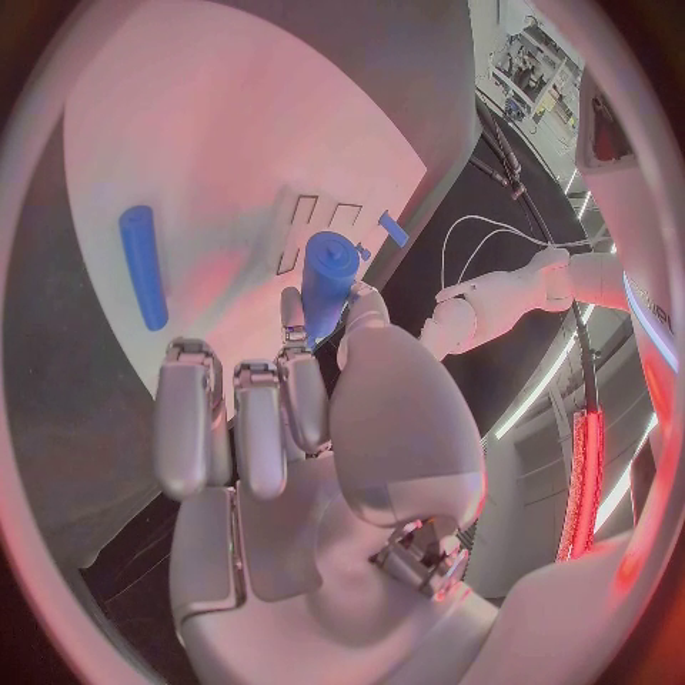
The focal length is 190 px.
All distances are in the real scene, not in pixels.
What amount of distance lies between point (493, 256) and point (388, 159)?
0.662m

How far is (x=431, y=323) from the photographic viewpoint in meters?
0.333

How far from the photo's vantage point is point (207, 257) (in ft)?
0.301

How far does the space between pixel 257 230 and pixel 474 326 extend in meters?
0.372

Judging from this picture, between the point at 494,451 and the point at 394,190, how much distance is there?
251.3 centimetres

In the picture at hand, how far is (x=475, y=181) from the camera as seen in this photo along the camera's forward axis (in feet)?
1.574

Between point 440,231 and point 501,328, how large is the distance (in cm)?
45.1

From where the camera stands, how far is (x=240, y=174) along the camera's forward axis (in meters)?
0.075

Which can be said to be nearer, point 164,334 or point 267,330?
point 164,334

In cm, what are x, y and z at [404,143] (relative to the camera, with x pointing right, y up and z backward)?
(7.4, 17.1, -15.6)

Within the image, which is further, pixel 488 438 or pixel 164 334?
pixel 488 438

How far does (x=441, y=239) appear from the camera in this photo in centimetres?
62.7

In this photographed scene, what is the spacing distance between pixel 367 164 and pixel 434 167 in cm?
24.2

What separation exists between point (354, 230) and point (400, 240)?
0.064 meters

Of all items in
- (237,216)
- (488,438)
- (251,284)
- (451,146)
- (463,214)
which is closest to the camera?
(237,216)

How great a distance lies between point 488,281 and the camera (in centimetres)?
30.8

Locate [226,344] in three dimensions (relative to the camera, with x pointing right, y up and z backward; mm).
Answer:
(-101, -2, -162)

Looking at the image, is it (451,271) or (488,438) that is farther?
(488,438)

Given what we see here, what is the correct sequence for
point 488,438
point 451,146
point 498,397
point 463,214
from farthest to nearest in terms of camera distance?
point 488,438, point 498,397, point 463,214, point 451,146

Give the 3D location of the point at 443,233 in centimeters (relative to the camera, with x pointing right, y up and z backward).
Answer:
(40.7, 32.9, -61.6)

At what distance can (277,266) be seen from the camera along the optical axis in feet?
0.496

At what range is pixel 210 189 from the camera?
0.067m

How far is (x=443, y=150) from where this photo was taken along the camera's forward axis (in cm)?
24.3
